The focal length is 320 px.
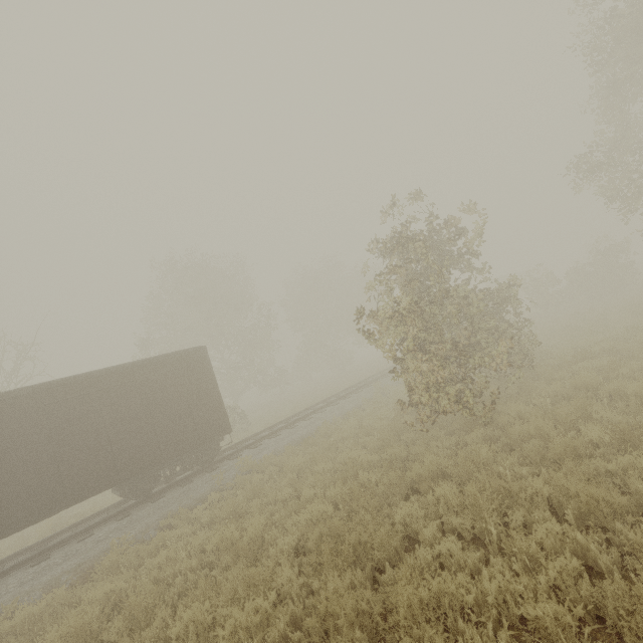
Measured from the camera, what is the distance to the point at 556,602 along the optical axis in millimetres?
3365

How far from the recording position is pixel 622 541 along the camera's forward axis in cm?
398

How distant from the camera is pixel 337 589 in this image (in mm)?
4527

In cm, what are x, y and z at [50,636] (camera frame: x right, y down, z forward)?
(-447, 520, 531)

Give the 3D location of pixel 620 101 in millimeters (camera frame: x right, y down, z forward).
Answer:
(13655, -10029, 14688)

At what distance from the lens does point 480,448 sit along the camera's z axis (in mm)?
6770

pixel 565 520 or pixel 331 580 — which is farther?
pixel 565 520

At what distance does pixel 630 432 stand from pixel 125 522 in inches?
515

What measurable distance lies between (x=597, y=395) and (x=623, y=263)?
74.3 ft

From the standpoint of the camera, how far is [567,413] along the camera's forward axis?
7621mm

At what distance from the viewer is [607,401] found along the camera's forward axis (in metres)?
7.48

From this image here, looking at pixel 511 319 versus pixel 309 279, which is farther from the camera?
pixel 309 279

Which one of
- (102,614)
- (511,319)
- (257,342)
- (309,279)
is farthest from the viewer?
(309,279)

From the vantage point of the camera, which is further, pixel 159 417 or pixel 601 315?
pixel 601 315

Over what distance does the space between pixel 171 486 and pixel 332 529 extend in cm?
862

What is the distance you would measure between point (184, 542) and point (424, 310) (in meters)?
8.52

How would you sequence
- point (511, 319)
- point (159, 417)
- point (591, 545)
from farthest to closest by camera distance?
point (511, 319) → point (159, 417) → point (591, 545)

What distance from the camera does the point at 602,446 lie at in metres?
5.87

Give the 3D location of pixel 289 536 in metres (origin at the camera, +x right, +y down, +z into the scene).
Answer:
(-0.63, 4.25, 6.38)

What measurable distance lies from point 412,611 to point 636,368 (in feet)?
30.4

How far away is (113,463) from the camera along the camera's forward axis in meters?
10.2

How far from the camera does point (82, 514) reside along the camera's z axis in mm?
13438
